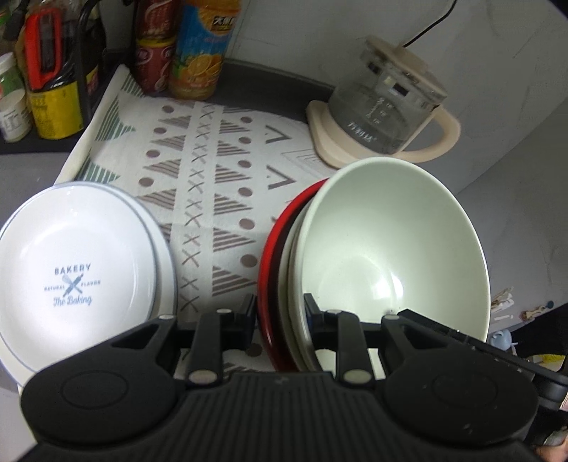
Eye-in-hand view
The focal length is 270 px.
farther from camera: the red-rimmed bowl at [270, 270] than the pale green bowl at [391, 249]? No
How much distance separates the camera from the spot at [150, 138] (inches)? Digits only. 12.3
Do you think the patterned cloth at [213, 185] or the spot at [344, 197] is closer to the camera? spot at [344, 197]
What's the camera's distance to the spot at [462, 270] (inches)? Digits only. 6.4
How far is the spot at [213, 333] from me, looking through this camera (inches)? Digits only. 3.3
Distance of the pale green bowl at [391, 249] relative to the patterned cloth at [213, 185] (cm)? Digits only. 22.2
